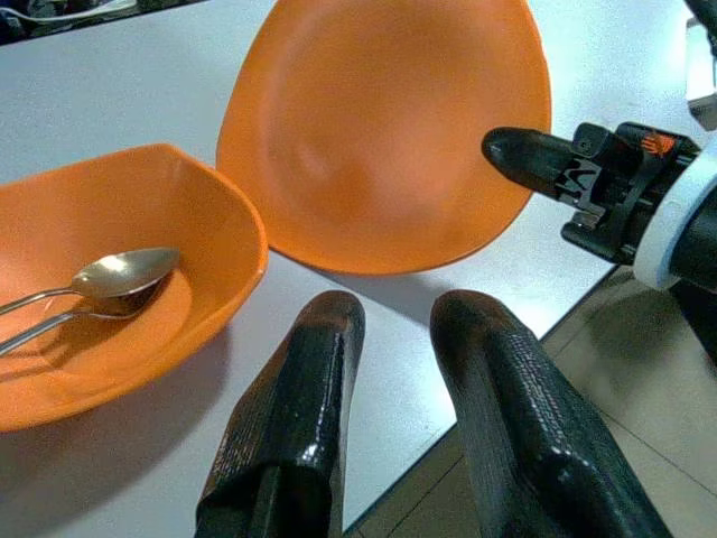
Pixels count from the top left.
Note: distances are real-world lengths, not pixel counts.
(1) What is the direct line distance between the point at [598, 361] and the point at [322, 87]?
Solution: 0.968 metres
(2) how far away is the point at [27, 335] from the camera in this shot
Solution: 0.231 metres
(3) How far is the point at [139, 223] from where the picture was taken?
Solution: 0.305 metres
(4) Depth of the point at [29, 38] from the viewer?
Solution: 0.630 metres
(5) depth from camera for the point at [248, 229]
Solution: 0.273 metres
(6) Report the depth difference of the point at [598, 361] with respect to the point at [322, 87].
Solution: 0.706 metres
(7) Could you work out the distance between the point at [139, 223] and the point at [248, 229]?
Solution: 0.088 metres
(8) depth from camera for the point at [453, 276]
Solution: 0.317 metres
